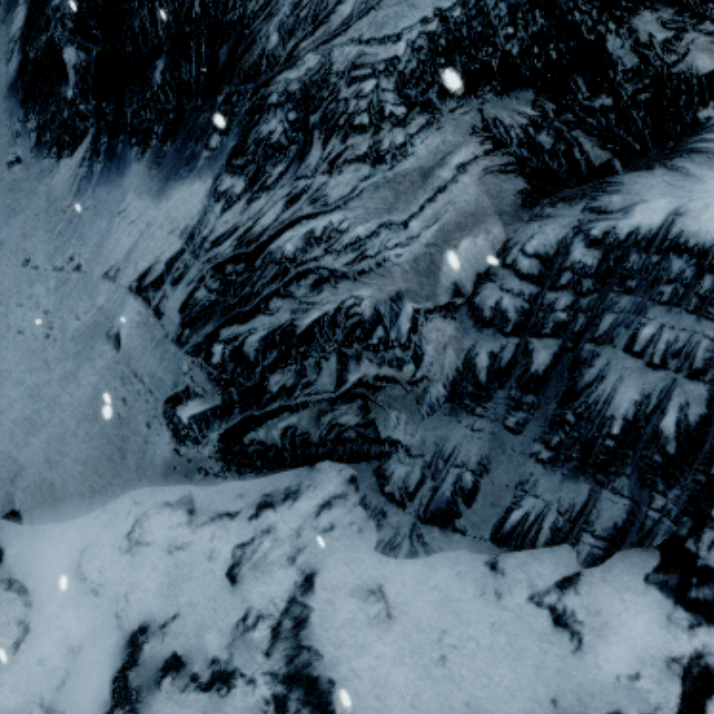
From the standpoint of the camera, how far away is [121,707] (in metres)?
3.32

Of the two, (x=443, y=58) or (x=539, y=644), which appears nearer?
(x=539, y=644)

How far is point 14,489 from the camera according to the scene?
465cm

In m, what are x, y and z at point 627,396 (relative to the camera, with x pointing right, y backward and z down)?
(1.34, -3.26, 0.21)

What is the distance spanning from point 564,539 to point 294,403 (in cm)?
182

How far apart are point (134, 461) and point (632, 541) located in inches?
132

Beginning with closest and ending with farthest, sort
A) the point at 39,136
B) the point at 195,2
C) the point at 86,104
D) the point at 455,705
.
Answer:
1. the point at 455,705
2. the point at 195,2
3. the point at 86,104
4. the point at 39,136

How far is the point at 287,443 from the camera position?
4126mm

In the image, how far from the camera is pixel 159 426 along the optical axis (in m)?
4.50

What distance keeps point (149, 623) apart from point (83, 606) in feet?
2.15

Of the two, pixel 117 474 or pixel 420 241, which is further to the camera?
pixel 117 474

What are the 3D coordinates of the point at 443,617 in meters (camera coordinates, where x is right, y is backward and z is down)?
(0.47, -3.42, 1.48)

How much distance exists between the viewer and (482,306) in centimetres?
367

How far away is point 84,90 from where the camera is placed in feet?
18.6

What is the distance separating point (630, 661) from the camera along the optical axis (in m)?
2.97

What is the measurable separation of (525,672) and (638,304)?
195 centimetres

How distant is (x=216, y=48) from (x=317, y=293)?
258 cm

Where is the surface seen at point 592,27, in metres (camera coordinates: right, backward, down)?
(1.39, -4.02, -1.97)

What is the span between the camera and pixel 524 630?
3224 mm

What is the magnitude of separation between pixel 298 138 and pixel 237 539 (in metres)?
2.78

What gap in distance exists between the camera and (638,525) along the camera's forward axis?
3.24 meters

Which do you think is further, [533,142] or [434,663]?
[533,142]

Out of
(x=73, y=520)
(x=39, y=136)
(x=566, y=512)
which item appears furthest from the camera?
(x=39, y=136)
